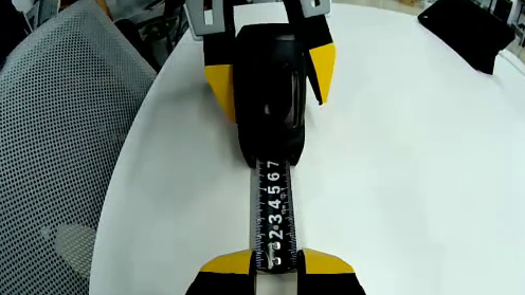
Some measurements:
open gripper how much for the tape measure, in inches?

Probably around 0.9 inches.

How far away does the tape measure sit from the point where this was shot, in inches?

Estimated at 4.8 inches.

